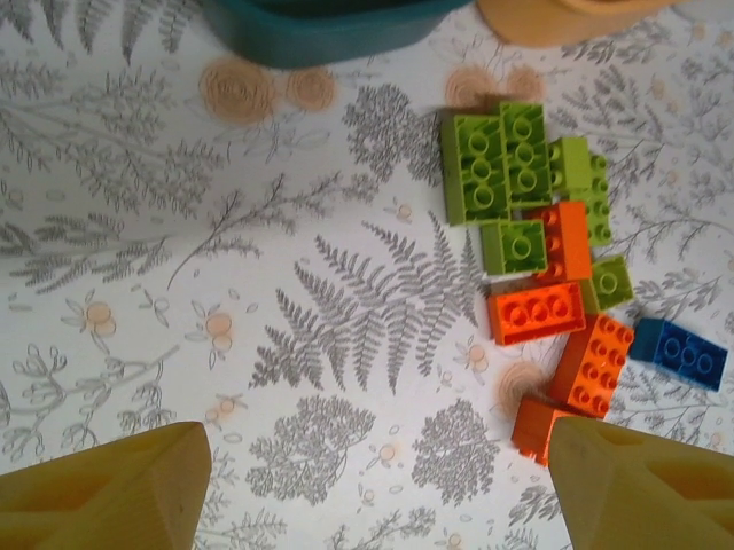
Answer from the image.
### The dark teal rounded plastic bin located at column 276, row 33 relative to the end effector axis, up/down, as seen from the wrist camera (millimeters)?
up: 83 millimetres

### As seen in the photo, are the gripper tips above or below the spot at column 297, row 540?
above

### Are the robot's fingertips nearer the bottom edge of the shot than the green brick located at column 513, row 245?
yes

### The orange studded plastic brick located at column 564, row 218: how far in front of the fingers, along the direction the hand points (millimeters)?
approximately 187 millimetres

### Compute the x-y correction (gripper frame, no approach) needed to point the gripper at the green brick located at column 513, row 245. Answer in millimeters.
right: 83 millimetres and down: 29 millimetres

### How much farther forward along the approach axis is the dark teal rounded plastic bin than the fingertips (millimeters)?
approximately 153 millimetres

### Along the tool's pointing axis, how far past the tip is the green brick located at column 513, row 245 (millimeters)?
approximately 179 millimetres

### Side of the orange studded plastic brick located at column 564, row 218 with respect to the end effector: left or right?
right

